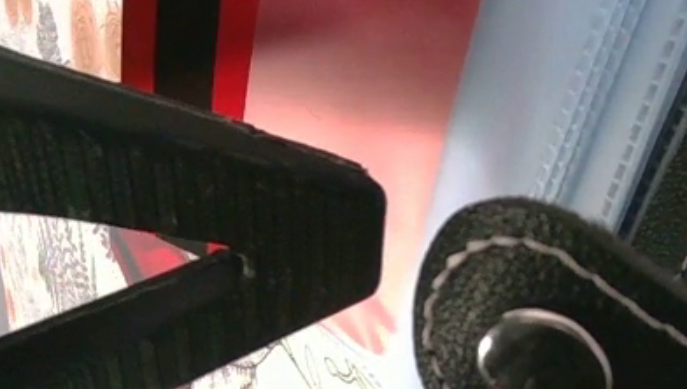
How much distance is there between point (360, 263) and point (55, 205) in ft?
0.100

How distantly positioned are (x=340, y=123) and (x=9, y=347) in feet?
0.161

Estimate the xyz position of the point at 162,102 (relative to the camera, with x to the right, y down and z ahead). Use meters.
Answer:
(-0.016, -0.008, 0.071)

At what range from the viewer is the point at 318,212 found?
77mm

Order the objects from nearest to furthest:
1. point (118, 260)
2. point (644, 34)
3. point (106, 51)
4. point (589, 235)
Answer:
point (589, 235)
point (644, 34)
point (106, 51)
point (118, 260)

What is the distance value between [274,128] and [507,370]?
0.069 metres

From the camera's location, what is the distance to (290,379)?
6.74 inches

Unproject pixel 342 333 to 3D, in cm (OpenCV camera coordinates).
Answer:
(0.0, 2.6, 14.3)

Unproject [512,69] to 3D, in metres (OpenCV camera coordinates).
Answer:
(0.019, -0.014, 0.083)

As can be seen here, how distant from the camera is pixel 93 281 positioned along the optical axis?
340 mm

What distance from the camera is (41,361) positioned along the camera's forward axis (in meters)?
0.078

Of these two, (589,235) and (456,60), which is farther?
(456,60)

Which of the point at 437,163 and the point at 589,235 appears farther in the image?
the point at 437,163

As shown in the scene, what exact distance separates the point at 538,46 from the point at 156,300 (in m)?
0.048

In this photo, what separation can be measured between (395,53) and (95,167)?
4.2 centimetres

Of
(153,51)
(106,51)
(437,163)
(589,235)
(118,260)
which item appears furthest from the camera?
(118,260)

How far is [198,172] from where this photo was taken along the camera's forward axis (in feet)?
0.231

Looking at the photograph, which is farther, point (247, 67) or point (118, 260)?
point (118, 260)

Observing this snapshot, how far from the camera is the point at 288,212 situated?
0.076 m

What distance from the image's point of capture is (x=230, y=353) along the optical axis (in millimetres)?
81

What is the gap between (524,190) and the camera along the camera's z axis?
0.084 meters

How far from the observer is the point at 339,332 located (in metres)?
0.145
